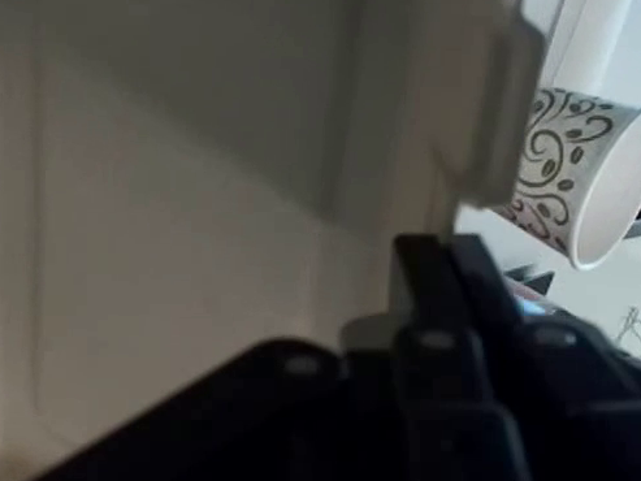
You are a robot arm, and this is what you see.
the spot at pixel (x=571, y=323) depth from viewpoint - 0.133 metres.
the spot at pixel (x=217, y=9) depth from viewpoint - 0.197 metres.
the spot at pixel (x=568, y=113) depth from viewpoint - 0.452 metres.
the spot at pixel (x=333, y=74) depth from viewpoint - 0.191 metres.
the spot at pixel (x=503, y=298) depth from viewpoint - 0.144 metres.
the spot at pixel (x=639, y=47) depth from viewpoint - 0.703 metres.
